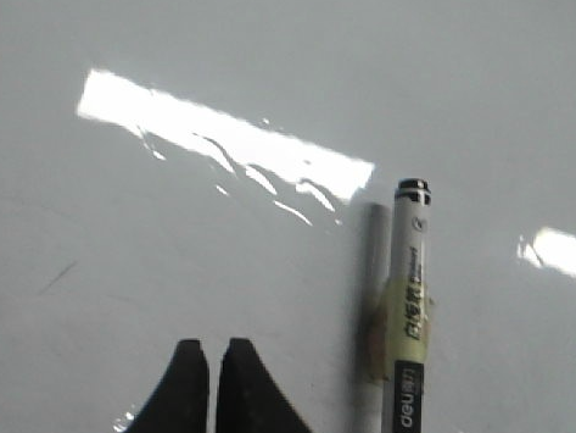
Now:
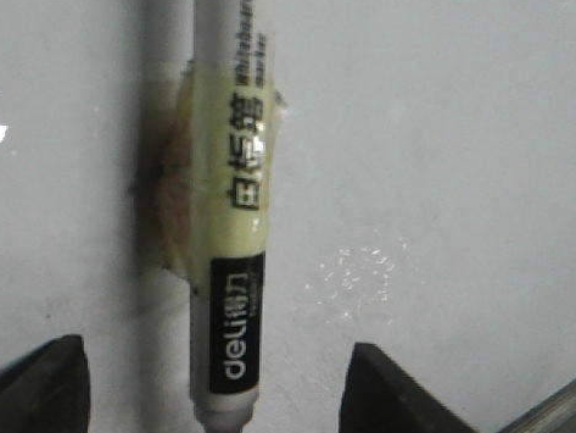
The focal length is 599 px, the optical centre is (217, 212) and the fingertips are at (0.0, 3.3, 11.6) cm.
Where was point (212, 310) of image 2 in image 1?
[395, 386]
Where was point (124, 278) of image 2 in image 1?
[348, 381]
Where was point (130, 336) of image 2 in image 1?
[350, 416]
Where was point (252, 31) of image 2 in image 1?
[416, 262]
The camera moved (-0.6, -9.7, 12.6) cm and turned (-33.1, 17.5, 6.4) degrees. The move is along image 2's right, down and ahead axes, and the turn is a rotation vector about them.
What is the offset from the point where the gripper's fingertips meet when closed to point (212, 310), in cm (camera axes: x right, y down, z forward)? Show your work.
In image 1: (395, 386)
Lens distortion: small
With the camera's turn undone = (395, 386) rotated by (33.1, -17.5, -6.4) degrees = (201, 18)
Parallax in y = 18 - 310 = -292 px
Pixels from centre = 18 - 212 = -194 px
Depth = (focal length × move down - pixels from centre × move ahead) / parallax = (599 × (-9.7) - (-194) × 12.6) / (-292) = (-5810.3 - (-2444.4)) / (-292) = -3365.9 / (-292) = 11.5 cm
Right of the camera = (x - centre x) × depth / focal length = (212 - 217) × 11.5 / 599 = -0.1 cm
Down from the camera = (y - centre y) × depth / focal length = (310 - 212) × 11.5 / 599 = 1.9 cm
From the fingertips = (right, down, depth) - fingertips = (-0.1, 1.9, 11.5) - (0.0, 3.3, 11.6) = (-0.1, -1.4, -0.1) cm
Is that point where the fingertips would close? maybe
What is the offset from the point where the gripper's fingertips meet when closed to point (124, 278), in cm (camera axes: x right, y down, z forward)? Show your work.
In image 1: (348, 381)
Lens distortion: small
With the camera's turn undone = (348, 381) rotated by (33.1, -17.5, -6.4) degrees = (156, 18)
Parallax in y = 18 - 278 = -260 px
Pixels from centre = 18 - 212 = -194 px
Depth = (focal length × move down - pixels from centre × move ahead) / parallax = (599 × (-9.7) - (-194) × 12.6) / (-260) = (-5810.3 - (-2444.4)) / (-260) = -3365.9 / (-260) = 12.9 cm
Right of the camera = (x - centre x) × depth / focal length = (124 - 217) × 12.9 / 599 = -2.0 cm
Down from the camera = (y - centre y) × depth / focal length = (278 - 212) × 12.9 / 599 = 1.4 cm
From the fingertips = (right, down, depth) - fingertips = (-2.0, 1.4, 12.9) - (0.0, 3.3, 11.6) = (-2.0, -1.9, 1.3) cm
Is that point where the fingertips would close? no
